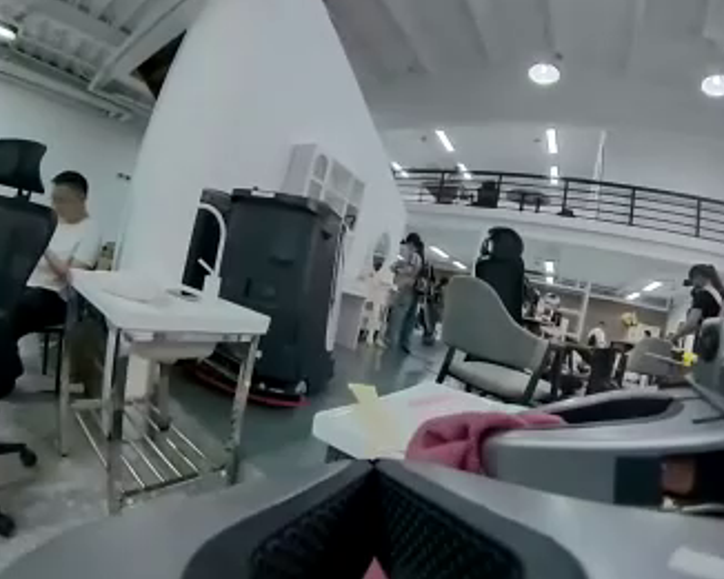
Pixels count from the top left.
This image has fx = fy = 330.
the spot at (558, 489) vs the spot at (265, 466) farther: the spot at (265, 466)
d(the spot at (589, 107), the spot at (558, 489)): 24.5 feet
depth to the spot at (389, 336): 14.2 feet
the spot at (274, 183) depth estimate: 9.2 feet
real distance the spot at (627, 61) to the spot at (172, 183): 24.1 feet
